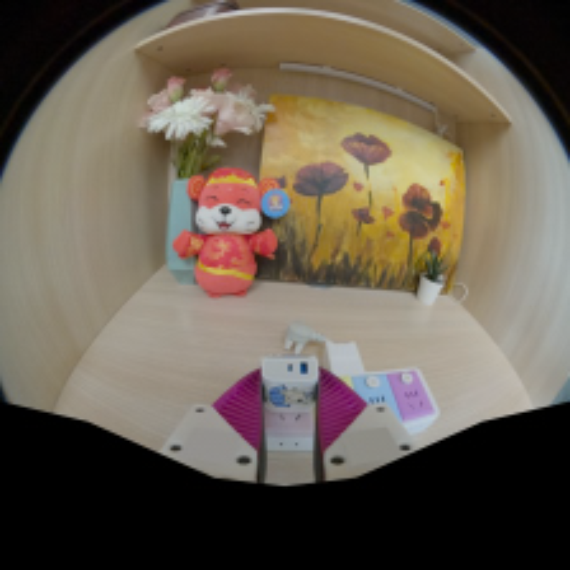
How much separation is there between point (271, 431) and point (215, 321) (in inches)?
8.26

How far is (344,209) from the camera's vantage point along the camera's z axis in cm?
40.6

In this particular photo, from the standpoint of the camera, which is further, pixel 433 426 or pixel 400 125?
pixel 400 125

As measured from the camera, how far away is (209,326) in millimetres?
314

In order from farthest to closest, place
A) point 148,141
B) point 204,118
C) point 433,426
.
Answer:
point 148,141
point 204,118
point 433,426

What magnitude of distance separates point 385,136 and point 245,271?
404mm

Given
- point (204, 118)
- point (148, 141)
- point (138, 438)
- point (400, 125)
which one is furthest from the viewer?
point (400, 125)

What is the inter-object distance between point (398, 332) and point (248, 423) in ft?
1.056

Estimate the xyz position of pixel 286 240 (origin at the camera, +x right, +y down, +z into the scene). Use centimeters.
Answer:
(0.1, -8.4, 42.3)

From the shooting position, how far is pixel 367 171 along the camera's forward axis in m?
0.383

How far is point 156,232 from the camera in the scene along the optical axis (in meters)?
0.437

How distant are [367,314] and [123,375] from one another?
0.395 meters

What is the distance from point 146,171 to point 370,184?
45.5 cm

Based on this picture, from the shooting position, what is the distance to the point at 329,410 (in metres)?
0.100

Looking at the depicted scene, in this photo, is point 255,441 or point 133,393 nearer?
point 255,441

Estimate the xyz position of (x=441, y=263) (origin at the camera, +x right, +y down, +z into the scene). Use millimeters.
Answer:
(344, -46, 401)

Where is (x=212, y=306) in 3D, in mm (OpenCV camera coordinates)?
(-123, 38, 361)

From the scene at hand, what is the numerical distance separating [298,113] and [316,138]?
0.230 feet

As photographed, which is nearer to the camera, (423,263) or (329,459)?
(329,459)

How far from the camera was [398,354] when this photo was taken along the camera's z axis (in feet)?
0.937

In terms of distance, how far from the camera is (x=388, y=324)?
352 millimetres

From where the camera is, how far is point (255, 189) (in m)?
0.354

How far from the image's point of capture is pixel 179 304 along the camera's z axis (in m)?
0.357
